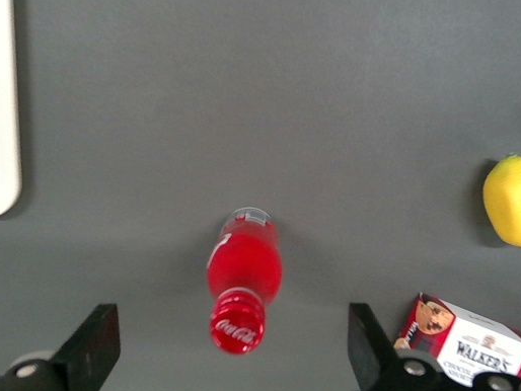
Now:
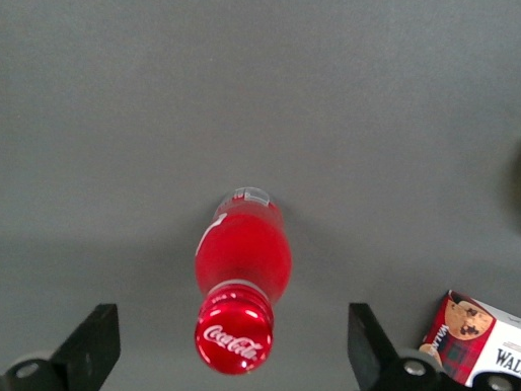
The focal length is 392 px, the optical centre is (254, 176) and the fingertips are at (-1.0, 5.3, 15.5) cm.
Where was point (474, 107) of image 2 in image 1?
[438, 138]
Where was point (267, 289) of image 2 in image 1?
[261, 294]
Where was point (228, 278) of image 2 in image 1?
[233, 286]
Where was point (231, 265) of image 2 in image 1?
[235, 276]
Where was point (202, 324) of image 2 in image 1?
[214, 319]
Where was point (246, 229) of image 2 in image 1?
[247, 247]
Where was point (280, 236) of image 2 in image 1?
[273, 251]
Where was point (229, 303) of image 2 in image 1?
[233, 305]
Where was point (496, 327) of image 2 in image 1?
[455, 323]
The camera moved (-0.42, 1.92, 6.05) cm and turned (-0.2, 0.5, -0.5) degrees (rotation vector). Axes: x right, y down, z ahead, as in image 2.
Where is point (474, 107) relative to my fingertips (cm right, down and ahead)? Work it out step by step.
In image 1: (438, 138)
Lens distortion: small
Without the rotation = (438, 138) rotated by (0.2, -0.5, 0.5) degrees = (434, 138)
Shift in x = 434 - 474 = -40 px
Pixels from centre = 434 - 254 = 180 px
Depth = (focal length * move right - pixels from centre * move ahead) / shift = (392 * (-0.42) - 180 * 6.05) / (-40) = (-164.64 - 1089) / (-40) = -1253.64 / (-40) = 31.3 cm
Right of the camera ~ 17.8 cm
Down from the camera ~ -5.6 cm
From the fingertips = (right, down, depth) - fingertips = (17.8, -5.6, 31.3) - (-1.0, 5.3, 15.5) = (18.8, -10.9, 15.8) cm
Would closing now pinch that exact spot? no
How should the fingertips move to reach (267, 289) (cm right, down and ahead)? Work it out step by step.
In image 1: (261, 294)
Lens distortion: small
Without the rotation = (261, 294) rotated by (0.2, -0.5, 0.5) degrees = (257, 293)
Shift in x = 257 - 267 = -10 px
Pixels from centre = 257 - 254 = 3 px
Depth = (focal length * move right - pixels from centre * move ahead) / shift = (392 * (-0.42) - 3 * 6.05) / (-10) = (-164.64 - 18.15) / (-10) = -182.79 / (-10) = 18.3 cm
Right of the camera = (x - centre x) * depth / focal length = (267 - 254) * 18.3 / 392 = 0.6 cm
Down from the camera = (y - centre y) * depth / focal length = (289 - 176) * 18.3 / 392 = 5.3 cm
From the fingertips = (right, down, depth) - fingertips = (0.6, 5.3, 18.3) - (-1.0, 5.3, 15.5) = (1.6, 0.0, 2.8) cm
Would closing now pinch that exact spot? no
